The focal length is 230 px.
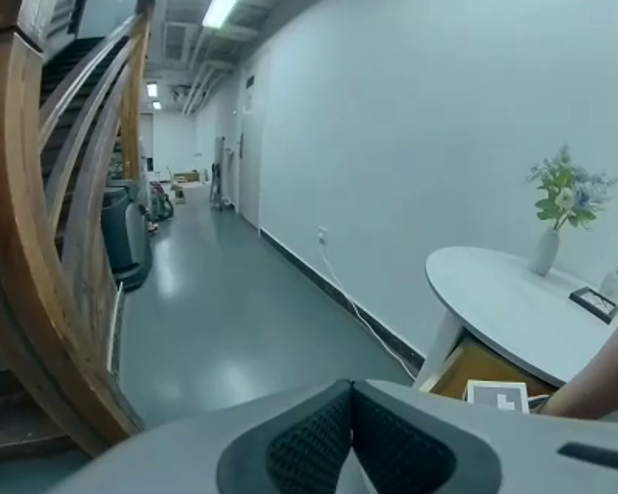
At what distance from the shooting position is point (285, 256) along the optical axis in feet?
6.955

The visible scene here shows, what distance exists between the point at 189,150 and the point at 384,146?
4144 mm

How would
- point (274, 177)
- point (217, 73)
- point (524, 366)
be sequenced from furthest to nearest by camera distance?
1. point (217, 73)
2. point (274, 177)
3. point (524, 366)

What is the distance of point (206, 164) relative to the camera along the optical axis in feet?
13.040

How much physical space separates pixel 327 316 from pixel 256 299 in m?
0.485

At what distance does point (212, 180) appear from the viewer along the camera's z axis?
11.179 ft

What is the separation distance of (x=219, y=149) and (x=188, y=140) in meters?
1.289

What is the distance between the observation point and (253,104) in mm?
2484

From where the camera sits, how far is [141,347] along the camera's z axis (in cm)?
102.9

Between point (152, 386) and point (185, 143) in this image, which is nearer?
point (152, 386)

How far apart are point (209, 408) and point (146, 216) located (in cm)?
155.9

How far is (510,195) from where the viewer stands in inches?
23.81

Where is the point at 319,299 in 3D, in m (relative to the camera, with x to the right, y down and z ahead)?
(0.070, 0.359, 1.567)

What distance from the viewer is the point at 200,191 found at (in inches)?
152.96

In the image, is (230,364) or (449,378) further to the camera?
(230,364)

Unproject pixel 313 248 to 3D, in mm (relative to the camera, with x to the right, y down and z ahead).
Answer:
(33, 10, 1714)

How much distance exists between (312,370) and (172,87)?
480.2 cm

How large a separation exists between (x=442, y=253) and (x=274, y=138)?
1949 mm

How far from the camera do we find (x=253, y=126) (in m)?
2.516

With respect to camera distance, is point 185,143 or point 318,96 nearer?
point 318,96

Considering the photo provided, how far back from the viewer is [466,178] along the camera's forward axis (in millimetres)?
732

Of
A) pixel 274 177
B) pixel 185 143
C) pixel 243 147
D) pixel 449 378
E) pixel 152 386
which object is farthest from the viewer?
pixel 185 143

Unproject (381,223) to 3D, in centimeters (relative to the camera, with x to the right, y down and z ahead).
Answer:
(36.0, -12.0, 112.7)
